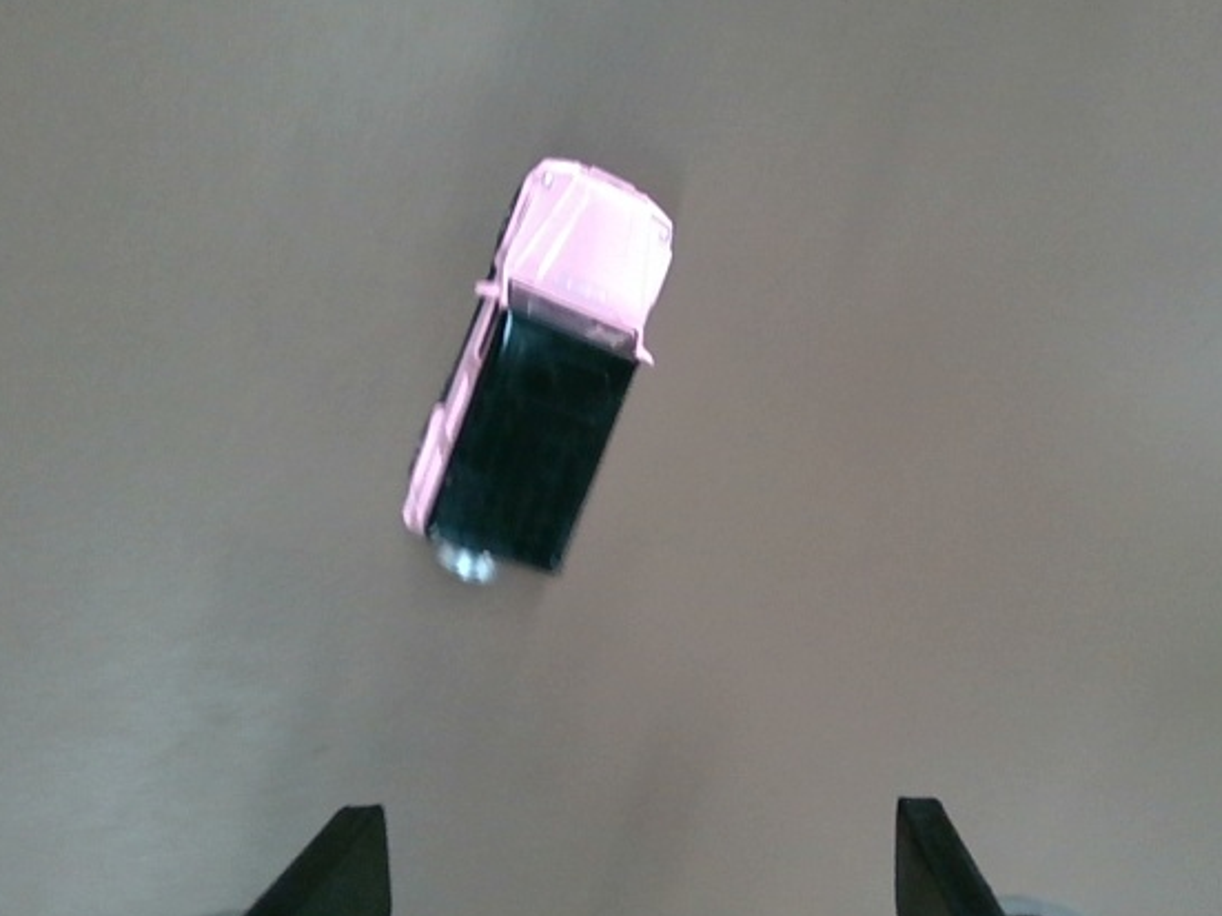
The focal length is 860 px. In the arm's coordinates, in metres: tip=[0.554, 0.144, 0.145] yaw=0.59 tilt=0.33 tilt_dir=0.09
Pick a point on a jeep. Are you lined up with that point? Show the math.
Jeep: at (542, 375)
Spot straight below the gripper: (548, 571)
Gap right in the image ≈ -0.002 m
Gap up in the image ≈ 0.074 m
Image right, in the arm's axes = (cos(yaw), sin(yaw)) = (cos(0.59), sin(0.59)) = (0.831, 0.556)
Image up, in the arm's axes = (-sin(yaw), cos(yaw)) = (-0.556, 0.831)
Move = gap right × image right + gap up × image up = -0.002 × (0.831, 0.556) + 0.074 × (-0.556, 0.831) = (-0.043, 0.060) m
Target = tip + move = (0.554, 0.144) + (-0.043, 0.060) = (0.511, 0.204) m
Distance to move = √((-0.043)² + 0.060²) = 0.074 m
Lined up (within 0.02 m)? 0.074 ≥ 0.02, so no
